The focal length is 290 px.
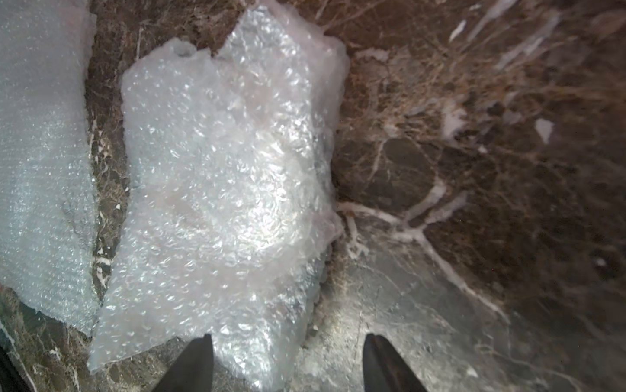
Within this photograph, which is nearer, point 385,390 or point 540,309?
point 385,390

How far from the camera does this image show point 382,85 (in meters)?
0.140

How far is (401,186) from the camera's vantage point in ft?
0.459

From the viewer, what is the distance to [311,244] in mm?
131

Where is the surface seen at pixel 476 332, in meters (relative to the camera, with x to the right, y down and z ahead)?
(0.067, 0.053, 0.131)

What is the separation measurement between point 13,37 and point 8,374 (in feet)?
1.348

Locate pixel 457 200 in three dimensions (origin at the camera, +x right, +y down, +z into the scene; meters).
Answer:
(0.060, 0.002, 0.131)

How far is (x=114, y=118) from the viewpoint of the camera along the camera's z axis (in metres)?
0.231

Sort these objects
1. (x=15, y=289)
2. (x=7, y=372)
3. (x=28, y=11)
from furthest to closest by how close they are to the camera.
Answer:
(x=7, y=372) → (x=15, y=289) → (x=28, y=11)

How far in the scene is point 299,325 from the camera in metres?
0.140

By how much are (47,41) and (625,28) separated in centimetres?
41.3

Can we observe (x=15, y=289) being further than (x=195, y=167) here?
Yes

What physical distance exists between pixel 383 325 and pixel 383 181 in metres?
0.065

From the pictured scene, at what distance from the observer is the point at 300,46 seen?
4.19 inches

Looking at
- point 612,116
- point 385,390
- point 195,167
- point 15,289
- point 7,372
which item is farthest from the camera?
point 7,372

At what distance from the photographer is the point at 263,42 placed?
11.1cm

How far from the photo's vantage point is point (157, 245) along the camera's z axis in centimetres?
16.2

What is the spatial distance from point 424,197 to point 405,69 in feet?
0.180

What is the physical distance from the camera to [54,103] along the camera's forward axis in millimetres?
264

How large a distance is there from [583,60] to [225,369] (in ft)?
0.758

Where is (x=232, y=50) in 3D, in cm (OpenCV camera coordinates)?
(-3.4, -5.7, 11.8)

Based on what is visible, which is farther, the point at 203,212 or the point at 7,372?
the point at 7,372

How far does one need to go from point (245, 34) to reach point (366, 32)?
0.200 feet
